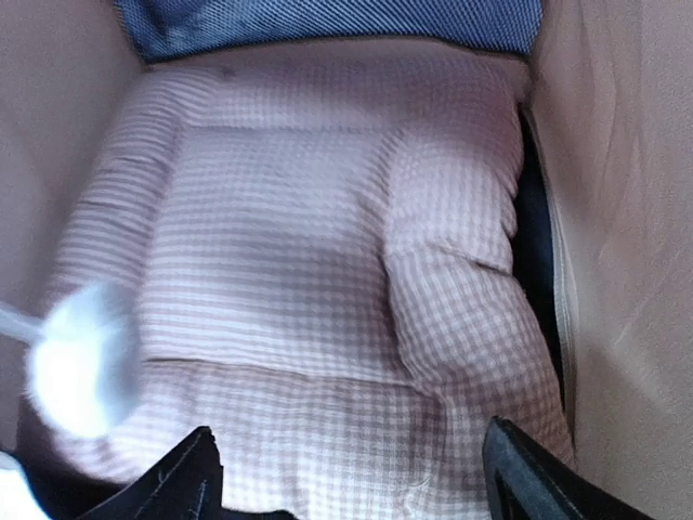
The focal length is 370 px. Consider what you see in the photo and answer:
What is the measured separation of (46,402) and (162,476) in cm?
27.5

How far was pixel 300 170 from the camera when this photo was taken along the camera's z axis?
0.967ft

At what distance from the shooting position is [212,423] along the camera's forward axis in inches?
8.50

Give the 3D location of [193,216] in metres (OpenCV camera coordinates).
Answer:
(-0.128, -0.034, 0.285)

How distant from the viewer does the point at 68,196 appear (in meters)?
0.311

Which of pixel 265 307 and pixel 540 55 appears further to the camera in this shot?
pixel 540 55

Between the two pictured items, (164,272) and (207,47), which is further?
(207,47)

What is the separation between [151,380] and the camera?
0.752ft

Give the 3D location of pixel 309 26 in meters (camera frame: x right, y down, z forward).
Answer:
(-0.048, -0.282, 0.388)

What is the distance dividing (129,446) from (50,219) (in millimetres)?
254

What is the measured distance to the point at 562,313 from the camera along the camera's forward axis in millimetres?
234

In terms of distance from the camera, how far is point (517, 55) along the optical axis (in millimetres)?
359

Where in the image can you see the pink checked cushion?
(303, 238)

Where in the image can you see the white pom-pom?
[81,363]

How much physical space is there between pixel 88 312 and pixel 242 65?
0.999ft

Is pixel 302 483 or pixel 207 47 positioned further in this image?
pixel 207 47

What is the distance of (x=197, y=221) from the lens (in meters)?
0.282

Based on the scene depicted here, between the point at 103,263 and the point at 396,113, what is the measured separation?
0.966 ft

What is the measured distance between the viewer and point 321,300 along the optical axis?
0.248m
